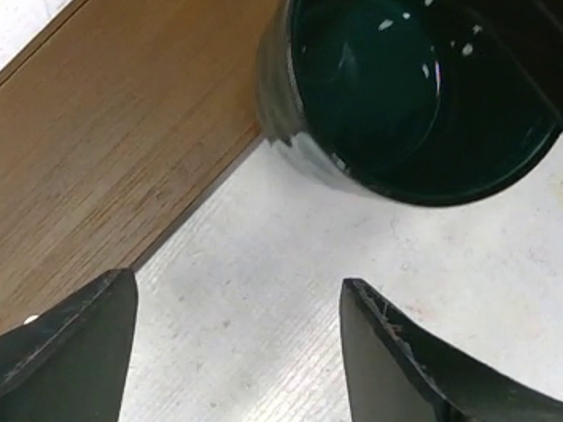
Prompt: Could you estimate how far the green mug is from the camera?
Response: 244 mm.

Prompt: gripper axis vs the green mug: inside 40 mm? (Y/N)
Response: N.

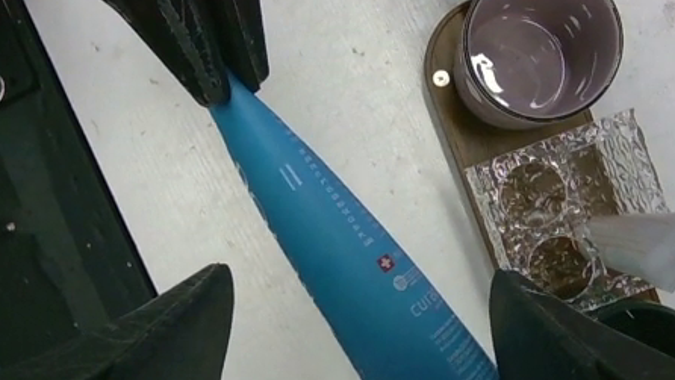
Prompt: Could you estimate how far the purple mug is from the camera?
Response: 410 mm.

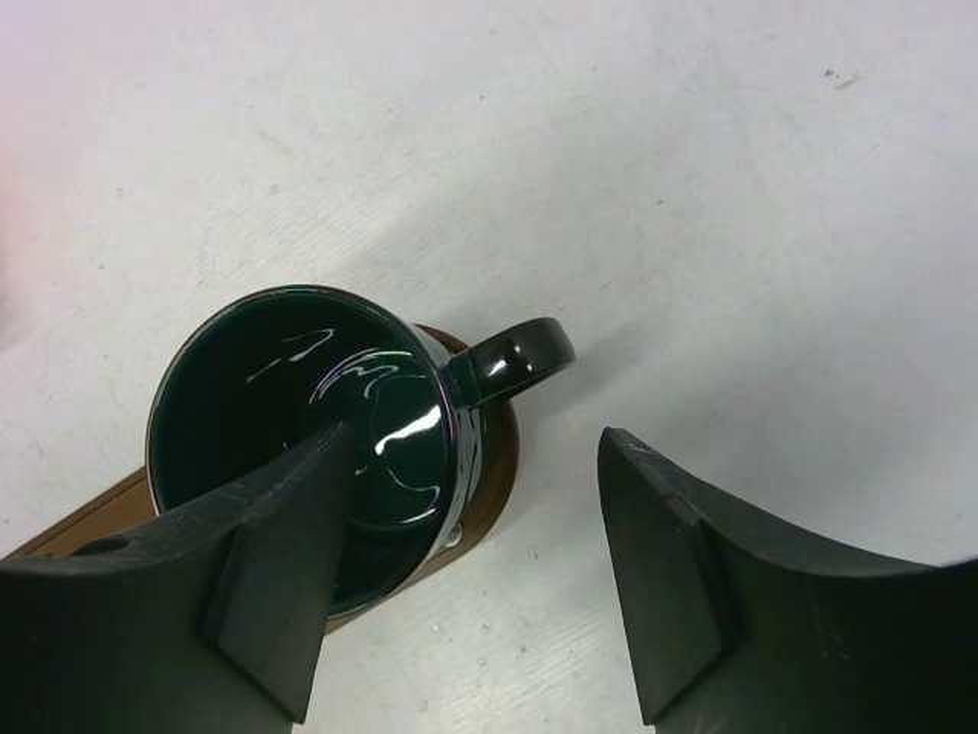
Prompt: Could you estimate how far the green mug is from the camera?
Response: 201 mm.

